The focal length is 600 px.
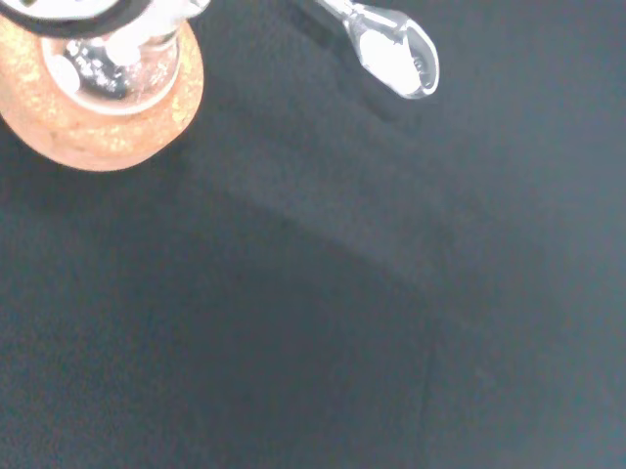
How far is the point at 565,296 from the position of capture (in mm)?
435

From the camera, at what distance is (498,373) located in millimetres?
379

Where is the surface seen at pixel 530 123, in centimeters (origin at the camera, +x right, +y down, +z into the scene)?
(15.7, -8.2, 44.1)

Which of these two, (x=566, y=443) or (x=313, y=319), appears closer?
(x=313, y=319)

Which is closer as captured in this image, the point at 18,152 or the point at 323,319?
the point at 18,152

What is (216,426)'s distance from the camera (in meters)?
0.264

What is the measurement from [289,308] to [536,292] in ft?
0.672

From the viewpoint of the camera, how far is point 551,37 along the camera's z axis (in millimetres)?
475

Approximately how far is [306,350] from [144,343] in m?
0.083

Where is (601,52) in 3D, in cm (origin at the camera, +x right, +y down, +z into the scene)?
(24.6, -15.8, 52.0)

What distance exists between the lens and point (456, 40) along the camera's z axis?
1.325ft

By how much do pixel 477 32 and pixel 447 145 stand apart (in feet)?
0.313

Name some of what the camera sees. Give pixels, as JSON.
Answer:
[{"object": "cork ring", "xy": [109, 117]}]

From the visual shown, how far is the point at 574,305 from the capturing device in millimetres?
440

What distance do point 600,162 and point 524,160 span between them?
102mm

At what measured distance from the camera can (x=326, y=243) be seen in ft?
1.031

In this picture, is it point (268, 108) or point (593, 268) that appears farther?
point (593, 268)

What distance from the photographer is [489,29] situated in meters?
0.428
